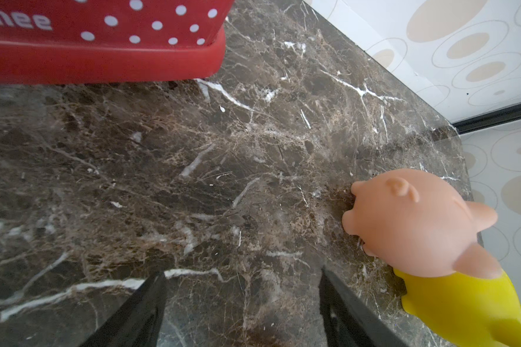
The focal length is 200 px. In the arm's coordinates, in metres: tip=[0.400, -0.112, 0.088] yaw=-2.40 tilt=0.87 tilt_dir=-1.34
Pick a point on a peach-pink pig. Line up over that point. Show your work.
Peach-pink pig: pixel (415, 220)
Going straight down, the gripper lands at: (194, 260)
Offset right in the image ≈ 0.192 m
Offset up in the image ≈ 0.029 m
Image right, in the arm's axes = (cos(yaw), sin(yaw)) = (cos(-2.40), sin(-2.40)) = (-0.737, -0.675)
Image up, in the arm's axes = (-sin(yaw), cos(yaw)) = (0.675, -0.737)
Move = offset right × image right + offset up × image up = 0.192 × (-0.737, -0.675) + 0.029 × (0.675, -0.737) = (-0.122, -0.151) m
Goal = tip + move = (0.400, -0.112) + (-0.122, -0.151) = (0.278, -0.263) m
Distance to move = √((-0.122)² + (-0.151)²) = 0.194 m
Lined up to begin with (within 0.02 m)? 0.194 ≥ 0.02, so no
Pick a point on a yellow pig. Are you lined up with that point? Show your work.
Yellow pig: pixel (464, 302)
Going straight down, the gripper lands at: (194, 260)
Offset right in the image ≈ 0.293 m
Offset up in the image ≈ -0.056 m
Image right, in the arm's axes = (cos(yaw), sin(yaw)) = (cos(-2.40), sin(-2.40)) = (-0.737, -0.675)
Image up, in the arm's axes = (-sin(yaw), cos(yaw)) = (0.675, -0.737)
Move = offset right × image right + offset up × image up = 0.293 × (-0.737, -0.675) + (-0.056) × (0.675, -0.737) = (-0.254, -0.157) m
Goal = tip + move = (0.400, -0.112) + (-0.254, -0.157) = (0.146, -0.269) m
Distance to move = √((-0.254)² + (-0.157)²) = 0.299 m
Lined up (within 0.02 m)? 0.299 ≥ 0.02, so no
